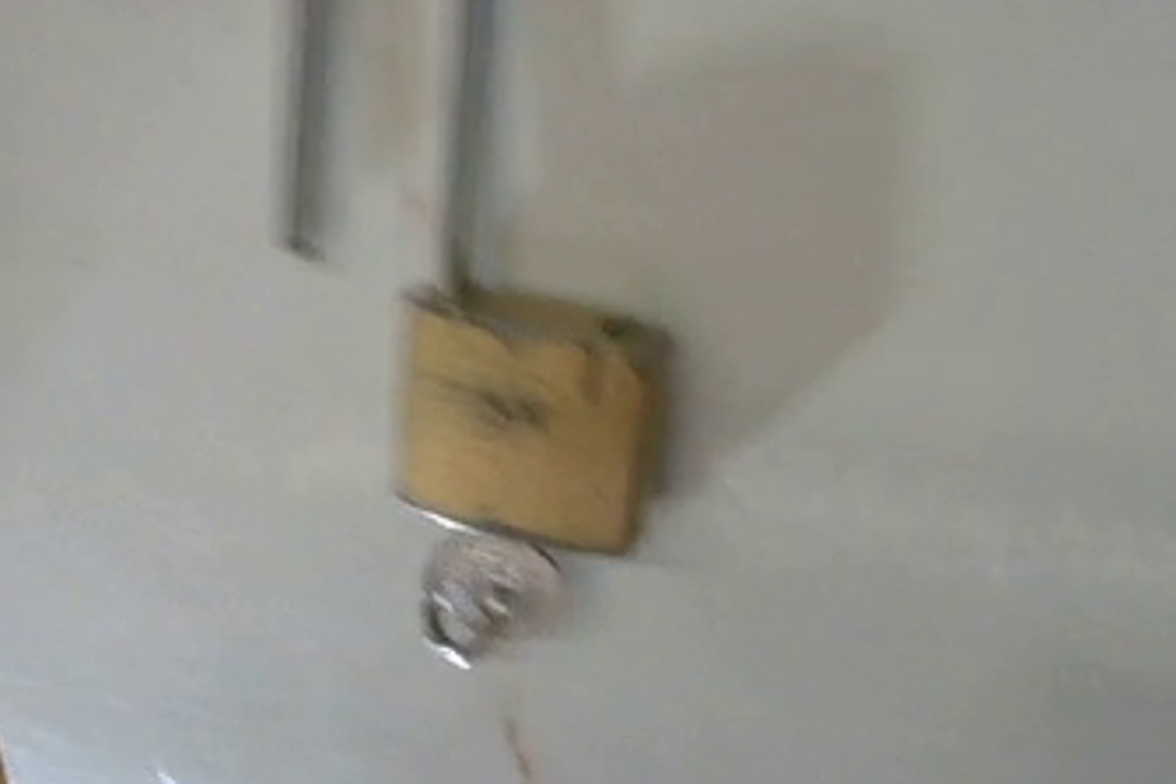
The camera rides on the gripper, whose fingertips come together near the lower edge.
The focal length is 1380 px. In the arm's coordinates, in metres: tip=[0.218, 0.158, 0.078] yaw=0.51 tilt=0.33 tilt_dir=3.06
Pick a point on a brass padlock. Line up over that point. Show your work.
Brass padlock: pixel (537, 421)
Where the gripper would land: (830, 417)
Error right in the picture ≈ -0.031 m
Error up in the picture ≈ 0.000 m
Picture right, in the arm's axes = (cos(yaw), sin(yaw)) = (cos(0.51), sin(0.51)) = (0.873, 0.488)
Picture up, in the arm's axes = (-sin(yaw), cos(yaw)) = (-0.488, 0.873)
Move = error right × picture right + error up × picture up = -0.031 × (0.873, 0.488) + 0.000 × (-0.488, 0.873) = (-0.027, -0.015) m
Target = tip + move = (0.218, 0.158) + (-0.027, -0.015) = (0.191, 0.143) m
Distance to move = √((-0.027)² + (-0.015)²) = 0.031 m
Lined up before the move (within 0.02 m)? 0.031 ≥ 0.02, so no
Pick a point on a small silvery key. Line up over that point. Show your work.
Small silvery key: pixel (481, 589)
Where the gripper would land: (830, 417)
Error right in the picture ≈ -0.044 m
Error up in the picture ≈ -0.029 m
Picture right, in the arm's axes = (cos(yaw), sin(yaw)) = (cos(0.51), sin(0.51)) = (0.873, 0.488)
Picture up, in the arm's axes = (-sin(yaw), cos(yaw)) = (-0.488, 0.873)
Move = error right × picture right + error up × picture up = -0.044 × (0.873, 0.488) + (-0.029) × (-0.488, 0.873) = (-0.024, -0.047) m
Target = tip + move = (0.218, 0.158) + (-0.024, -0.047) = (0.194, 0.111) m
Distance to move = √((-0.024)² + (-0.047)²) = 0.053 m
Lined up before the move (within 0.02 m)? 0.053 ≥ 0.02, so no
